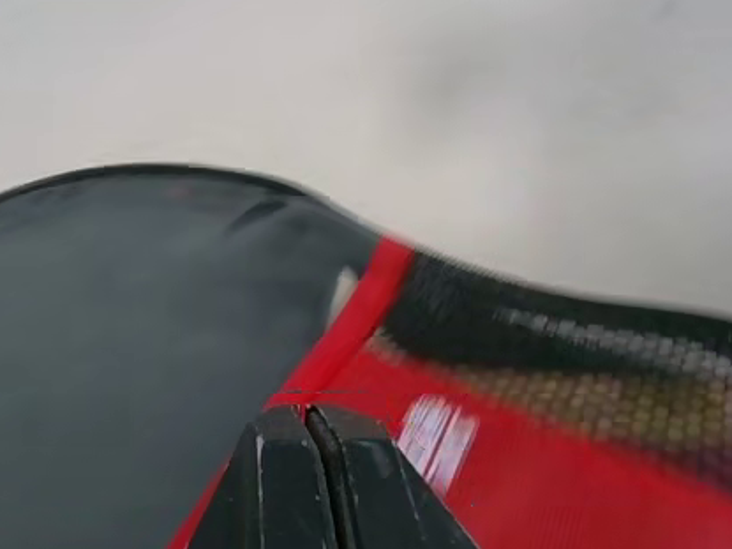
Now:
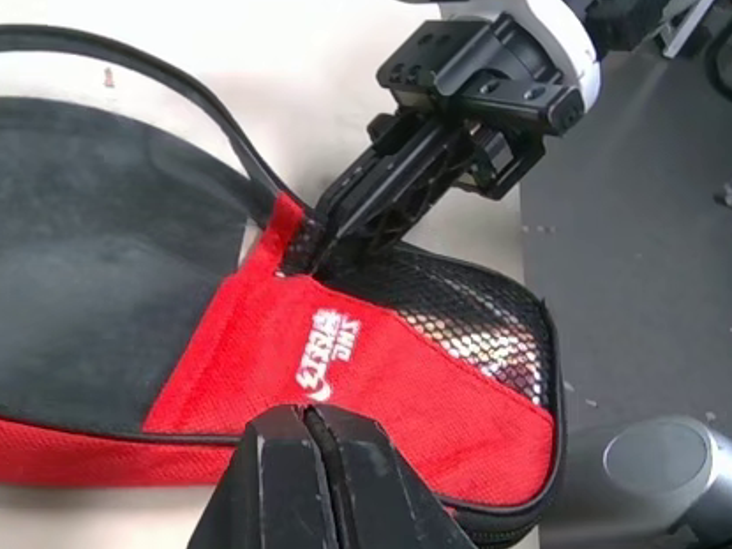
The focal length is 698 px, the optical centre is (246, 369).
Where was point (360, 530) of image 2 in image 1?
on the gripper
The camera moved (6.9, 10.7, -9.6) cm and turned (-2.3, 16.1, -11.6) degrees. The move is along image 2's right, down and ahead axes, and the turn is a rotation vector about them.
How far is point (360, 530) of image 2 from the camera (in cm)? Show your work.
Match in image 1: it moves with the camera, so can't triangulate
Depth by eye ~ 6.6 cm
